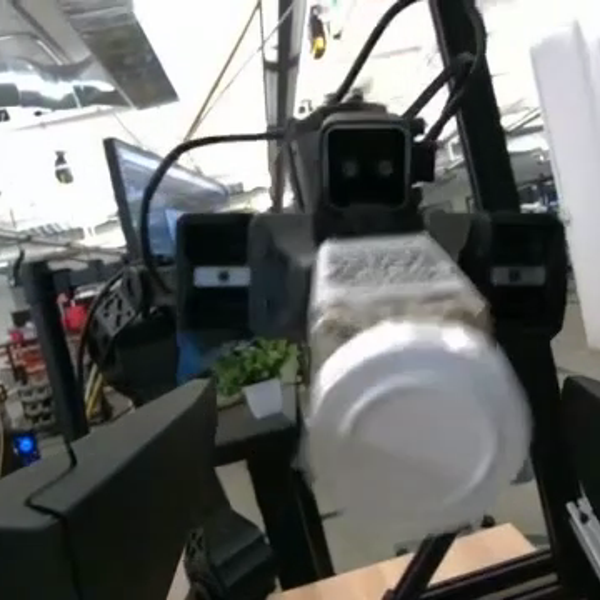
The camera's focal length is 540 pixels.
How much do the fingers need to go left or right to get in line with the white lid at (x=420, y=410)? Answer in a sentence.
The left/right displacement of the white lid at (x=420, y=410) relative to the tool tip is 0.5 cm to the right.
